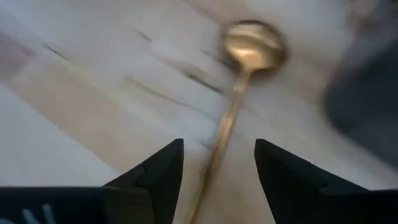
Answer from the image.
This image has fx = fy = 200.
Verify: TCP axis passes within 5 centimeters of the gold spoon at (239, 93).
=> yes
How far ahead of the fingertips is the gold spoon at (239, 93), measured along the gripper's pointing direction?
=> 3.7 centimeters
